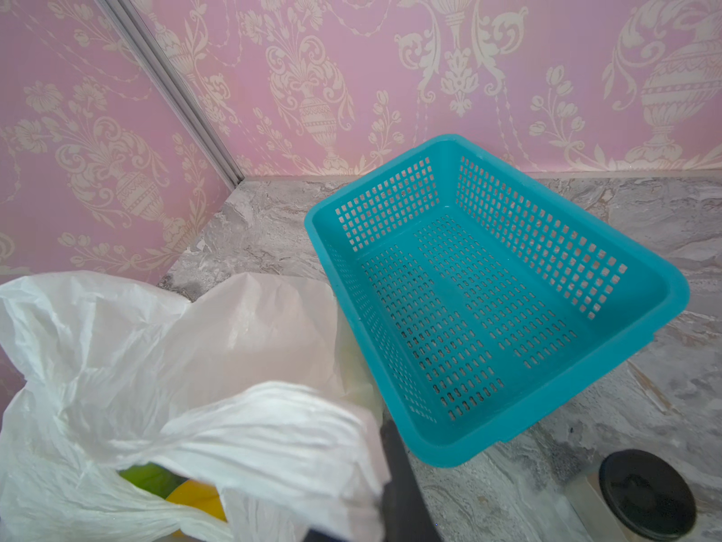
Depth-wise, of the point at (538, 44) and the point at (152, 159), the nearer is the point at (538, 44).
From the point at (691, 79) to the point at (11, 142) it is 96.7 centimetres.
From the point at (261, 23) to the point at (719, 63) it is 63.7 centimetres.
From the look of it, the point at (719, 63) is 33.9 centimetres from the camera.
Measured from the camera, the closer of the point at (11, 142) and the point at (691, 79) is the point at (691, 79).
Along the camera's viewing axis, the point at (261, 23) is 51.0 centimetres out.
